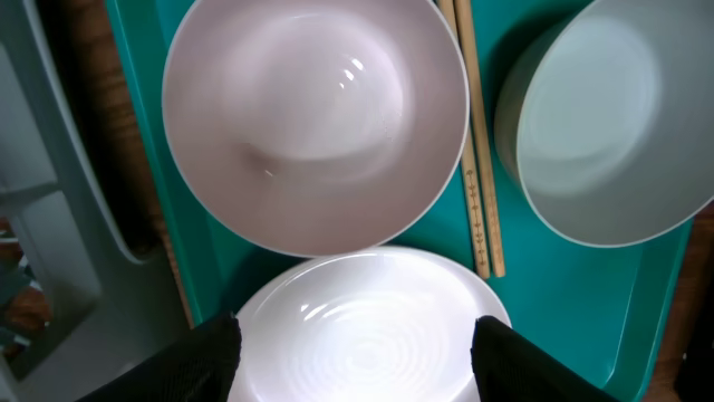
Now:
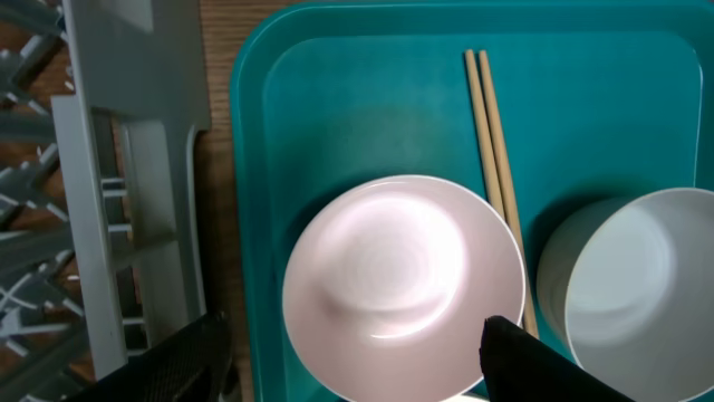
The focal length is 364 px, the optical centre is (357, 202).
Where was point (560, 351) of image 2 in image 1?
[520, 201]
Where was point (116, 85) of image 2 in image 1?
out of view
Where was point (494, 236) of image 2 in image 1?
[435, 44]
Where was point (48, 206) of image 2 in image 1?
out of view
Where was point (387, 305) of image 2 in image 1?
[323, 152]
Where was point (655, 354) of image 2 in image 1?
[621, 197]
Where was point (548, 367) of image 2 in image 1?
on the gripper
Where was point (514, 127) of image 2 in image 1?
out of view
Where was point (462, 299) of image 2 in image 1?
[407, 141]
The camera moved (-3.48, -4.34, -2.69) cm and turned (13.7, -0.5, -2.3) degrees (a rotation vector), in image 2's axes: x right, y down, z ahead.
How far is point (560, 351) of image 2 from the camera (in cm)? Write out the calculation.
In image 1: (520, 201)
Lens distortion: small
With the camera's turn undone = (520, 201) rotated by (-13.7, 0.5, 2.3) degrees = (527, 297)
Disparity in y = 297 - 351 = -54 px
Pixels from centre = 297 - 202 = 95 px
Depth = (focal length · move down - pixels from centre · move ahead) / disparity = (364 · (-4.34) - 95 · (-2.69)) / (-54) = (-1579.76 - (-255.55)) / (-54) = -1324.21 / (-54) = 24.5 cm
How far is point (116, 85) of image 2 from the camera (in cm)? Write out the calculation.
In image 1: out of view, so can't triangulate
Depth ≈ 12.7 cm
